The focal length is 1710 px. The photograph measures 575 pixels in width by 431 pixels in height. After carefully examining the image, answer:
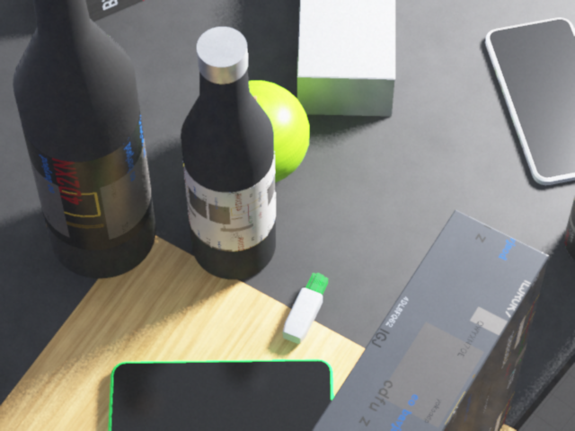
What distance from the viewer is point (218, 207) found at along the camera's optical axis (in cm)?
111.7

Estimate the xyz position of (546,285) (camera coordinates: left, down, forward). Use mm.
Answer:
(-182, 50, 1198)

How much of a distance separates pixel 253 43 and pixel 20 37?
7.10 inches

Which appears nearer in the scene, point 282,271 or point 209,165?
point 209,165

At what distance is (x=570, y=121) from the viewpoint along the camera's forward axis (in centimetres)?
126.1

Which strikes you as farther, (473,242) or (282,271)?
(282,271)

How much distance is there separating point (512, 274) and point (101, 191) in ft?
0.962

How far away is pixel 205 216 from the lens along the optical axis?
1.135 m

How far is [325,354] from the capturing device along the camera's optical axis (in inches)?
45.98

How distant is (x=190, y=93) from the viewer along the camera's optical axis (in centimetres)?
128.5

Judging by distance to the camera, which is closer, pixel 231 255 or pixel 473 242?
pixel 473 242

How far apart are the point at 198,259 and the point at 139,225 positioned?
0.056 m

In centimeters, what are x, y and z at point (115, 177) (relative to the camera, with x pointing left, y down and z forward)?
(11.1, -2.5, 109.9)

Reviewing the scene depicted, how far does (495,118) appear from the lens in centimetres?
127.2

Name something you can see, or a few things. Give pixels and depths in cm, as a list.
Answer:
- phone (540, 92): 127.4 cm
- bottle (228, 163): 107.6 cm

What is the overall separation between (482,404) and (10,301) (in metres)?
0.369

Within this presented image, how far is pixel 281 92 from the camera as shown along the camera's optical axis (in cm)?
120.9

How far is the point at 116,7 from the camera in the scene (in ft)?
4.333
